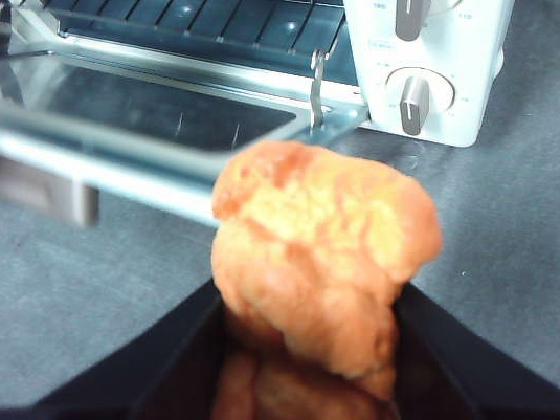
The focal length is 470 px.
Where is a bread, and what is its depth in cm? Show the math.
Location: (322, 252)
Endpoints: (282, 353), (347, 157)
Apparent size = sqrt((347 - 282)^2 + (353 - 157)^2) = 206 px
Physical size ≈ 4.0 cm
Depth = focal length * physical size / apparent size = 470 * 4.0 / 206 = 9.1 cm
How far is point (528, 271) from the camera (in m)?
0.274
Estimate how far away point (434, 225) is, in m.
0.090
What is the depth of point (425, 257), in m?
0.088
